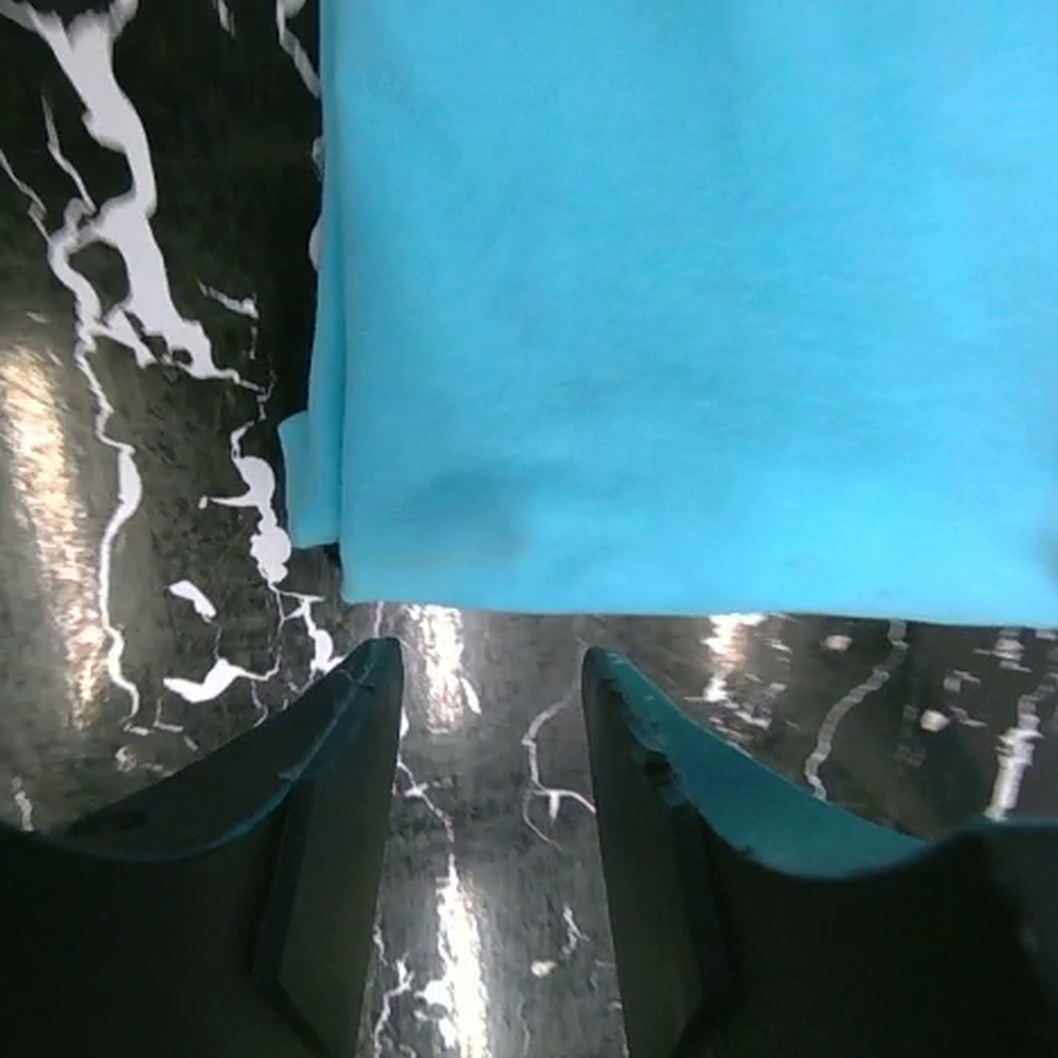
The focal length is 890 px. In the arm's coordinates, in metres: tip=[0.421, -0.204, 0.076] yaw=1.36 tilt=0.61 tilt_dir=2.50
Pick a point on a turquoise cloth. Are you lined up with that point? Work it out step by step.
Turquoise cloth: pixel (729, 305)
Spot straight below the gripper: (450, 603)
Error right in the image ≈ 0.051 m
Error up in the image ≈ 0.058 m
Image right, in the arm's axes = (cos(yaw), sin(yaw)) = (cos(1.36), sin(1.36)) = (0.209, 0.978)
Image up, in the arm's axes = (-sin(yaw), cos(yaw)) = (-0.978, 0.209)
Move = error right * image right + error up * image up = 0.051 * (0.209, 0.978) + 0.058 * (-0.978, 0.209) = (-0.046, 0.062) m
Goal = tip + move = (0.421, -0.204) + (-0.046, 0.062) = (0.375, -0.142) m
Distance to move = sqrt((-0.046)^2 + 0.062^2) = 0.077 m
Lined up (within 0.02 m)? 0.077 >= 0.02, so no
